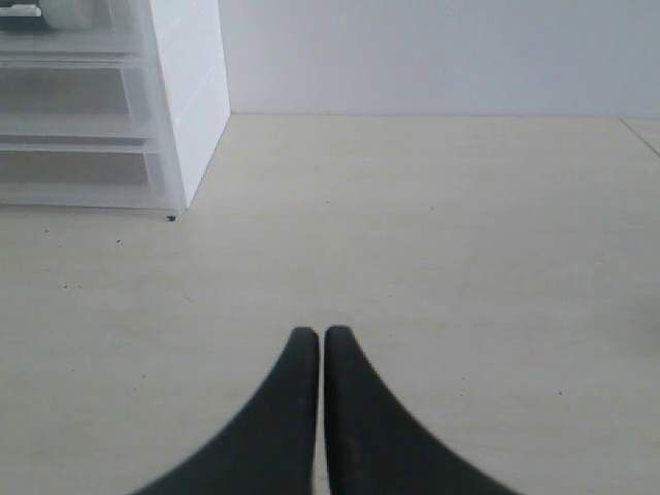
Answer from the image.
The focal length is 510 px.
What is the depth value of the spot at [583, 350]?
Close to 34.8cm.

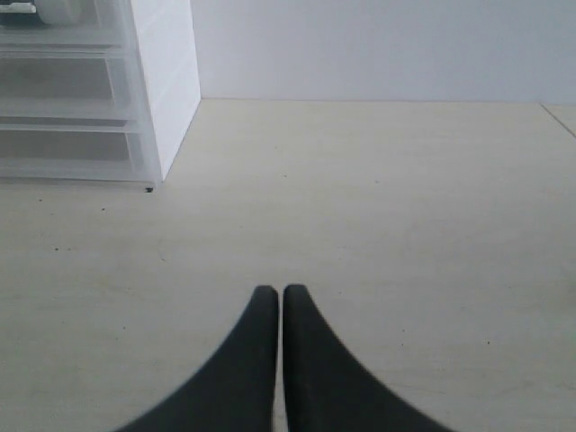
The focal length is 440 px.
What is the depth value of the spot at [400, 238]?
Close to 41.4cm.

